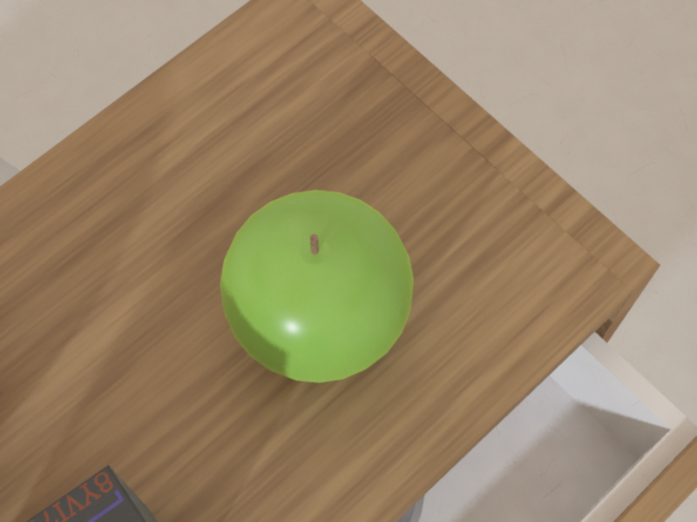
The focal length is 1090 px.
camera range to the spot at pixel x=374, y=249 = 349 mm.
camera range to the spot at pixel x=223, y=7 = 1845 mm.
camera range to the spot at pixel x=37, y=324 = 397 mm.
camera range to the spot at pixel x=543, y=493 = 454 mm.
camera range to the spot at pixel x=576, y=317 = 398 mm.
